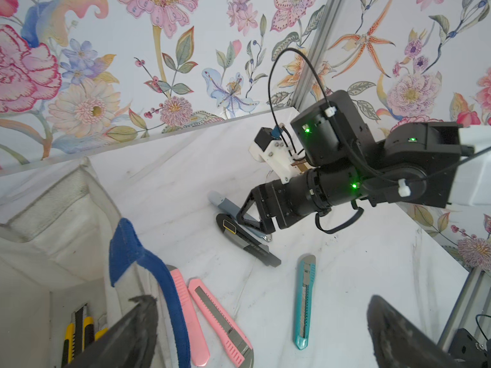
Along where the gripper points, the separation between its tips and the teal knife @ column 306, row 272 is 247 mm.
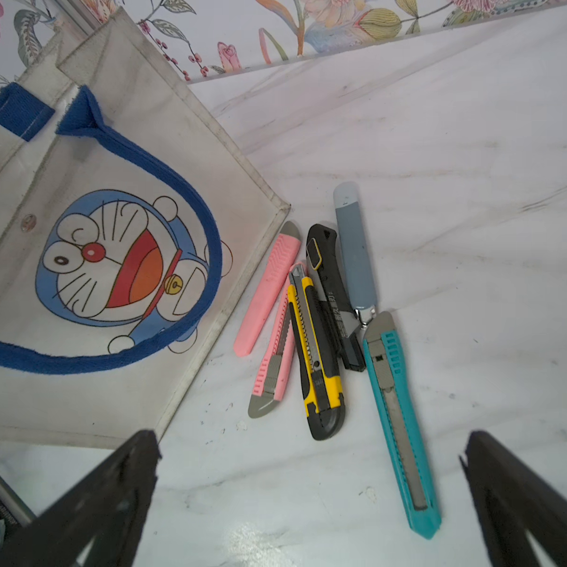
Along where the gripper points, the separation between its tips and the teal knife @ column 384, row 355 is 162 mm.
